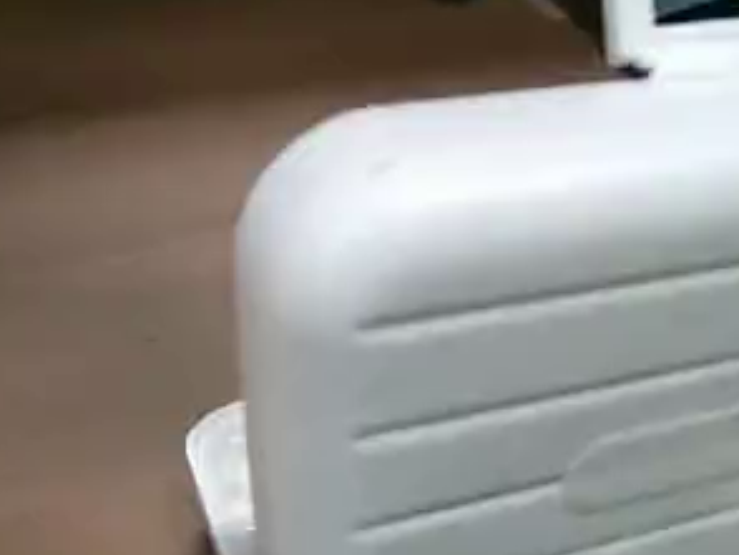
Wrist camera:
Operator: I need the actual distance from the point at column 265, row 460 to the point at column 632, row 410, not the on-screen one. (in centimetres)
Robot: It's about 3 centimetres.
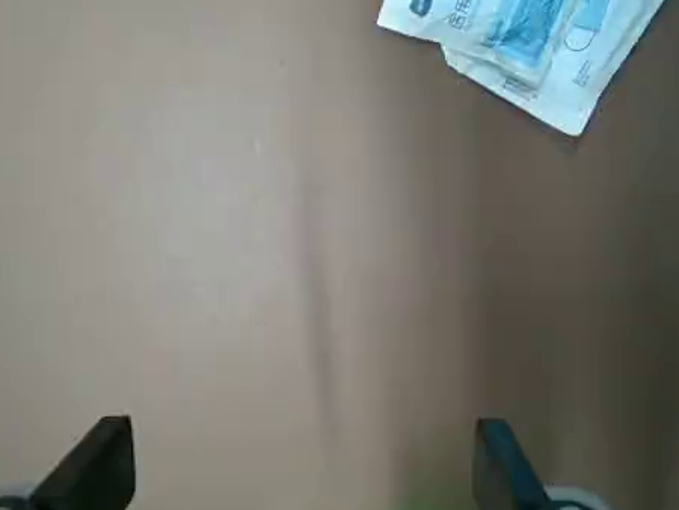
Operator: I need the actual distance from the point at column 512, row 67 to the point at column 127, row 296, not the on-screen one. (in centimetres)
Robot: It's about 41 centimetres.
